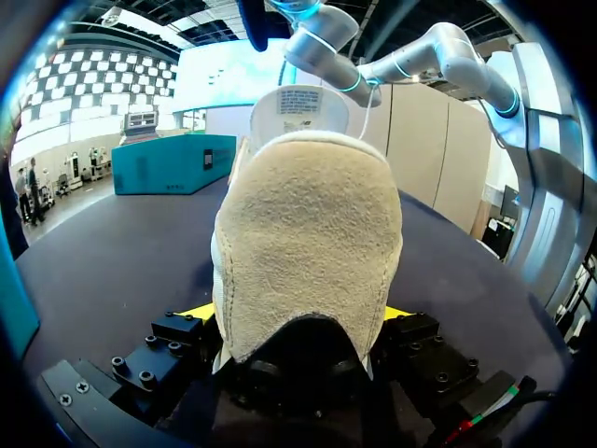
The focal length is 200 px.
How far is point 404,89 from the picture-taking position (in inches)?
61.98

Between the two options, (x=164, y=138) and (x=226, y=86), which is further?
(x=226, y=86)

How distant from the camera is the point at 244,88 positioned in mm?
1212

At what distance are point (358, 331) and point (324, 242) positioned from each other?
0.038 m

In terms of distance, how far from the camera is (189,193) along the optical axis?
0.406m

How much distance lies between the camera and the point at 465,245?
0.270 meters

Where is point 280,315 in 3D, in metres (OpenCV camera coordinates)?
(-0.005, 0.029, 0.062)

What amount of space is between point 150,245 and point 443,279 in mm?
366

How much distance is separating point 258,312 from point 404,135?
7.900ft

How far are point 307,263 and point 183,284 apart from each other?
14.6cm

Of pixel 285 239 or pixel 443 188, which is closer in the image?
pixel 285 239

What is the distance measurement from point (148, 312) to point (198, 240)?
0.124 m

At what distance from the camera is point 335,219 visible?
6.2 cm

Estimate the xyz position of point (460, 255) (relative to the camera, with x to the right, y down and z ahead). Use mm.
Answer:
(268, 43, 239)

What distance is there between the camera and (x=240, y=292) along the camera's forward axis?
0.064m

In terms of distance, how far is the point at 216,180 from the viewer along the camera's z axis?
54.7 cm

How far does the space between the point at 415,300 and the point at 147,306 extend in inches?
9.43

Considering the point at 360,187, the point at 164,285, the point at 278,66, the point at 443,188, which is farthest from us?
the point at 443,188

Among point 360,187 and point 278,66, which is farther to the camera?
point 278,66

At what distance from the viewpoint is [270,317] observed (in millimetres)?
62

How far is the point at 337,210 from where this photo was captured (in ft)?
0.202

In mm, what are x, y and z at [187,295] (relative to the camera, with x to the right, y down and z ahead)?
(-93, 57, 143)

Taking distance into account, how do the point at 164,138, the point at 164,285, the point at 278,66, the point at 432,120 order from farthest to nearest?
1. the point at 432,120
2. the point at 278,66
3. the point at 164,138
4. the point at 164,285
